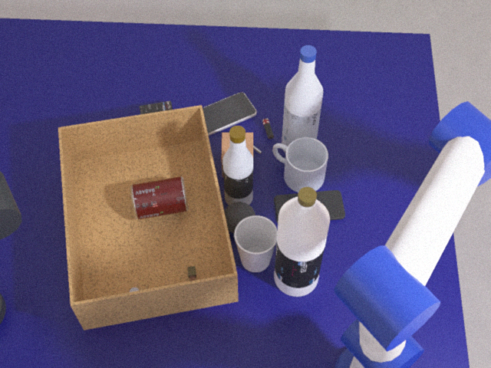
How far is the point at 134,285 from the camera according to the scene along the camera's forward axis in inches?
54.69

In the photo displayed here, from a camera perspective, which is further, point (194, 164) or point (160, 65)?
point (160, 65)

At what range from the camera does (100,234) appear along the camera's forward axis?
1451 mm

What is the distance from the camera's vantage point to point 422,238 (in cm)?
91.8

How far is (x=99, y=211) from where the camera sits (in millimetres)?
1480

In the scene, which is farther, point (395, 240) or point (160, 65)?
point (160, 65)

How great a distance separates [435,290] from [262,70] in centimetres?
66.0

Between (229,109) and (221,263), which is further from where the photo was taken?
(229,109)

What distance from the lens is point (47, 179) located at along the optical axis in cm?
152.6

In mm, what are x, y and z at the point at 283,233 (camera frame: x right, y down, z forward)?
(65, 84, 1199)

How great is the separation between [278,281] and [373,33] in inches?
28.86

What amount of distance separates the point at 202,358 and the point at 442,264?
512 mm

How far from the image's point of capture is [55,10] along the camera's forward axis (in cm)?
283.7

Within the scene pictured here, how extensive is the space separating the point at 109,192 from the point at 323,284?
0.493 m

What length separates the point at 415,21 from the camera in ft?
9.179

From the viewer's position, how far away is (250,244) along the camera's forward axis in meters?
1.422

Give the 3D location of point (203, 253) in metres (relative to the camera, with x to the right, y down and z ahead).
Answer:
(-0.085, 0.141, 1.427)

